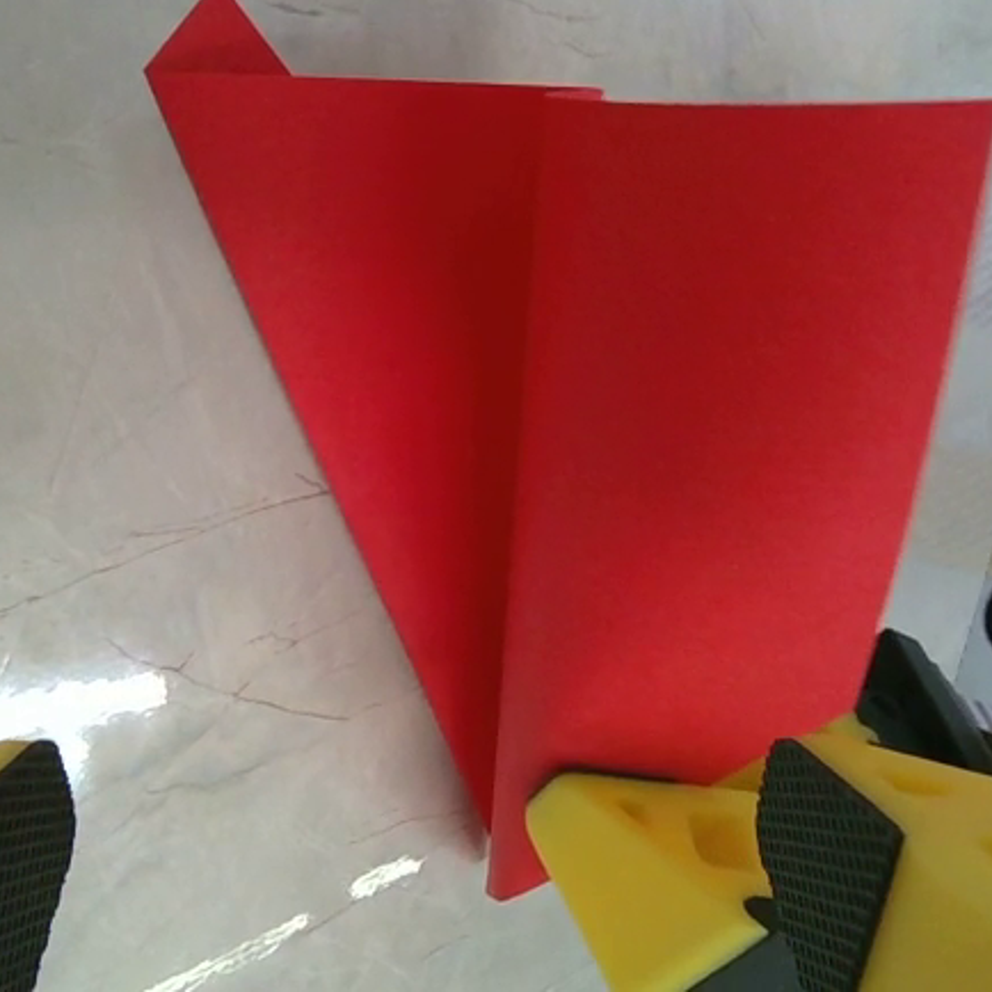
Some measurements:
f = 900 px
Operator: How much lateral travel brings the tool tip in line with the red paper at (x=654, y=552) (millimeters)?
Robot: 37 mm right
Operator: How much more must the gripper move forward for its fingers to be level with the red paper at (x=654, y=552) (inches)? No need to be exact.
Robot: 2 in
